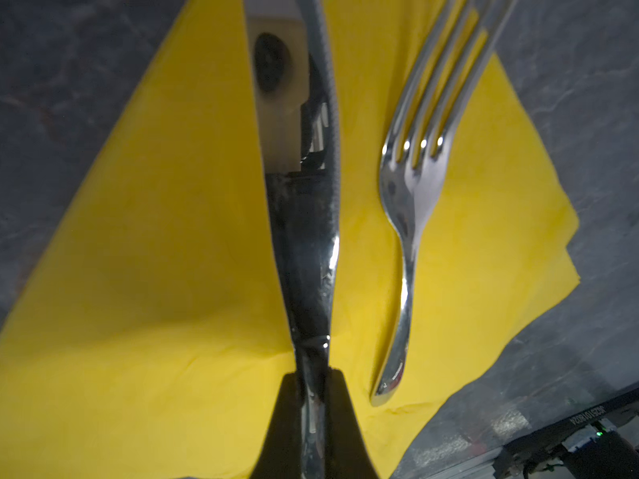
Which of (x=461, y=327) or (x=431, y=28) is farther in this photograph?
(x=461, y=327)

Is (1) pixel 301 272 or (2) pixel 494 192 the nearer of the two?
(1) pixel 301 272

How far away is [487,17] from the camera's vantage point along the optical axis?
0.228ft

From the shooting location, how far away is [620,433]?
314 millimetres

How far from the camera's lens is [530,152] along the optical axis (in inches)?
3.65

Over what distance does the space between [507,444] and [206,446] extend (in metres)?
0.300

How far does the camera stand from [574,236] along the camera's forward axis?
0.131 m

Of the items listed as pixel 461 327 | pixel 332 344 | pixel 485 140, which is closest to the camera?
pixel 485 140

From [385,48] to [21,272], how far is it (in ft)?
0.346

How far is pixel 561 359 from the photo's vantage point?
20.6 cm

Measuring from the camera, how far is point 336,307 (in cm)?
10.2

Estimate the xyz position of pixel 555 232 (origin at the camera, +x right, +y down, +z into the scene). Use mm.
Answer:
(94, -3, 113)

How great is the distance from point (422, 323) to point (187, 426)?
0.358 feet

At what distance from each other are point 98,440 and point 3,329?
56 millimetres

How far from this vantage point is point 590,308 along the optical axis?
17.6 cm

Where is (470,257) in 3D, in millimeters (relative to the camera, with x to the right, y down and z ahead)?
(59, 7, 109)

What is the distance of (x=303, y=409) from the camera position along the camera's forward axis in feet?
0.258

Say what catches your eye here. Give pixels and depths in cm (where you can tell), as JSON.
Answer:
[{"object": "silver fork", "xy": [408, 248], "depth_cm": 9.6}, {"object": "knife", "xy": [308, 248]}, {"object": "yellow paper napkin", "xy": [167, 289], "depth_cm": 7.8}]
